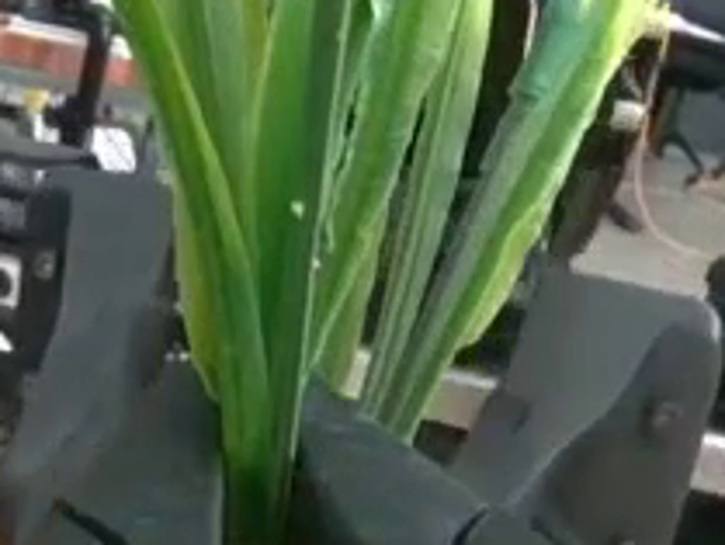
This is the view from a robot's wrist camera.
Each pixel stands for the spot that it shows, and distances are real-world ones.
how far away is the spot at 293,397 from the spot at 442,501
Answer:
roughly 1.9 cm
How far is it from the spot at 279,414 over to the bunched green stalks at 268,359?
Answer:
roughly 0.6 cm
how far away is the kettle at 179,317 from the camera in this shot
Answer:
I can't find the kettle in this picture.
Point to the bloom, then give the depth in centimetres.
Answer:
I can't see the bloom here.
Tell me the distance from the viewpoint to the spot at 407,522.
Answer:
roughly 7.6 cm
